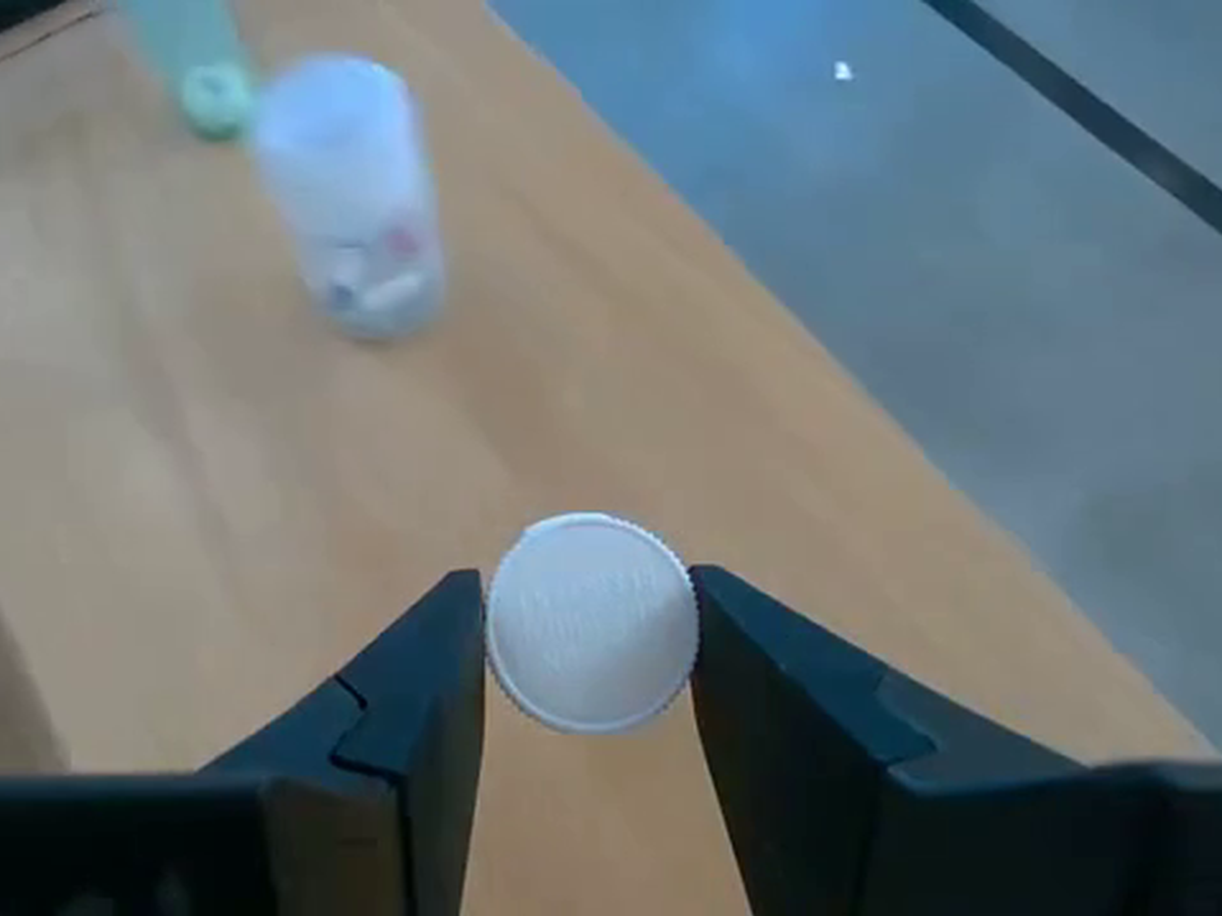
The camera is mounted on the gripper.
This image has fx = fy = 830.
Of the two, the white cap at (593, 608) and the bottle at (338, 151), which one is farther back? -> bottle
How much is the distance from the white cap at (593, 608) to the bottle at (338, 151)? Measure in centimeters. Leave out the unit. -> 10.5
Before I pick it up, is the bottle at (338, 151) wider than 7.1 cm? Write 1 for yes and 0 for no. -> 0
